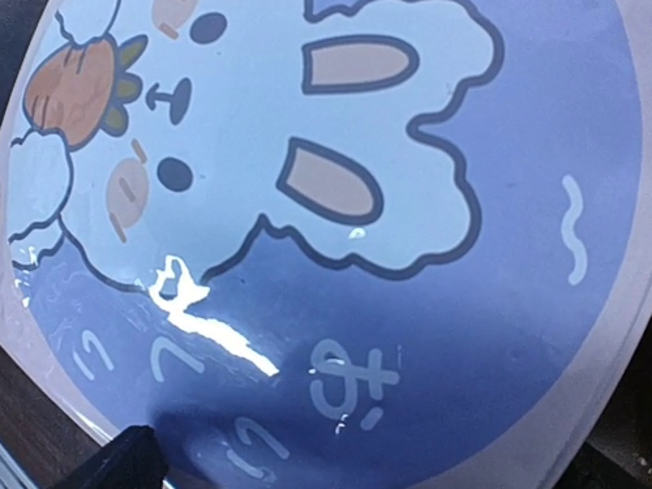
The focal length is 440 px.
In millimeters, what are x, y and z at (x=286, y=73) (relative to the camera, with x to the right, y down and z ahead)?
(-8, -34, 85)

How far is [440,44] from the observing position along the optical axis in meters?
0.075

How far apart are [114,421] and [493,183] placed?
0.350ft

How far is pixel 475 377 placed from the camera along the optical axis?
0.241ft

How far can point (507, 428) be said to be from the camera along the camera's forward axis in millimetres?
72

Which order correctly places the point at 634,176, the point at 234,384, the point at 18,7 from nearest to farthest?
the point at 634,176, the point at 234,384, the point at 18,7

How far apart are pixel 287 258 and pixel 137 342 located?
45mm

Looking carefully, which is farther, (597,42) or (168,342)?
(168,342)

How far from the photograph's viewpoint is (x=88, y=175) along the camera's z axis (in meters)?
0.103

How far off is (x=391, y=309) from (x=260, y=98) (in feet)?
0.161

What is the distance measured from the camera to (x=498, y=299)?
7.2cm

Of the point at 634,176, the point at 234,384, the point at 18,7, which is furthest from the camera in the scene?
the point at 18,7

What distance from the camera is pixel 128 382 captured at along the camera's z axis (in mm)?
99

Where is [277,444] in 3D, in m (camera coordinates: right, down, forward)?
(-0.010, 0.042, 0.086)

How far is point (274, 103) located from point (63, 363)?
95mm

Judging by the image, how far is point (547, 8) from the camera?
0.223ft

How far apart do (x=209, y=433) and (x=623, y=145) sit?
102 millimetres

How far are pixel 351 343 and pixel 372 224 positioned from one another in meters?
0.022

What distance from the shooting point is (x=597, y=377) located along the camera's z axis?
0.067m

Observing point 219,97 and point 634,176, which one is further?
point 219,97

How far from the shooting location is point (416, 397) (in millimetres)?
77

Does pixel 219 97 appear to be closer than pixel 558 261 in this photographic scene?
No

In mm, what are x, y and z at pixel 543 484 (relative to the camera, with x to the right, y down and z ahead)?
(42, 47, 70)
